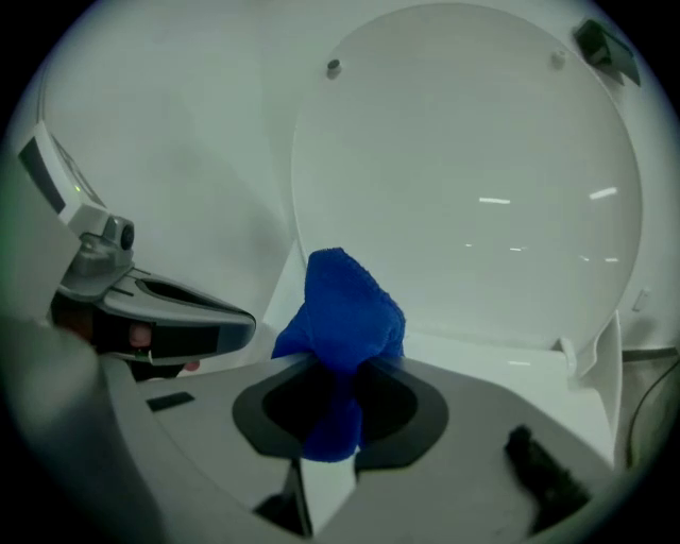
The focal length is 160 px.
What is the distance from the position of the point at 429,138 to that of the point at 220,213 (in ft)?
1.814

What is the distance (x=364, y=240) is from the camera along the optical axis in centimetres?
15.3

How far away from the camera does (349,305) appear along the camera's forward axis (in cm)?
9.4

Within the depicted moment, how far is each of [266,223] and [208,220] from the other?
0.204 metres

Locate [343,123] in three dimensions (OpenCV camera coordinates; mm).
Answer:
(2, -148, 129)

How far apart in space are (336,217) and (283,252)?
53.5cm

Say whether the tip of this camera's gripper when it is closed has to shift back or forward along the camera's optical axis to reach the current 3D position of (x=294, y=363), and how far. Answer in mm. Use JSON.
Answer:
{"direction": "back", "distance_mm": 29}

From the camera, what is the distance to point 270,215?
1.846ft

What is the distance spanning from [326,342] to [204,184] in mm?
563

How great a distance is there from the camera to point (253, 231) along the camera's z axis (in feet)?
1.700

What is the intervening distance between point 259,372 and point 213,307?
7.2 cm

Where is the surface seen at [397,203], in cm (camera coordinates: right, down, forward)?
(5.1, -6.0, 13.4)

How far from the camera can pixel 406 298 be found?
5.76 inches

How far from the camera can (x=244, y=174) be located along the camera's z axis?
450 millimetres

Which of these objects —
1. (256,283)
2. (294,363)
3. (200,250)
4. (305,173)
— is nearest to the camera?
(294,363)

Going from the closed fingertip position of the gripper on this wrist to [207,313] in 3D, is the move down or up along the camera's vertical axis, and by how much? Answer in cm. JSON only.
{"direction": "up", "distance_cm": 2.6}

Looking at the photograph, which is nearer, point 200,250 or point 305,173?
point 305,173

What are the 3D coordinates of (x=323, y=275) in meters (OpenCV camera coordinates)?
(-0.011, 0.003, 0.101)

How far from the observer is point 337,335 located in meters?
0.088

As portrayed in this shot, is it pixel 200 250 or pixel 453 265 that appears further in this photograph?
pixel 200 250

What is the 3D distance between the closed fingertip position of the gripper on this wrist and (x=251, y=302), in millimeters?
555

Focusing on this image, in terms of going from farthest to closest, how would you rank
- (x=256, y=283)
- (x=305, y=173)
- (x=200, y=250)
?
(x=256, y=283)
(x=200, y=250)
(x=305, y=173)

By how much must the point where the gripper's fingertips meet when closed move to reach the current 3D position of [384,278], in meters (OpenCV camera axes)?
(0.048, -0.045, 0.046)

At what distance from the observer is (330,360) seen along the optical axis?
0.085 m

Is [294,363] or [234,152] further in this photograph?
[234,152]

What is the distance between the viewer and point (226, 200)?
0.423m

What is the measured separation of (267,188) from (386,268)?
1.904 ft
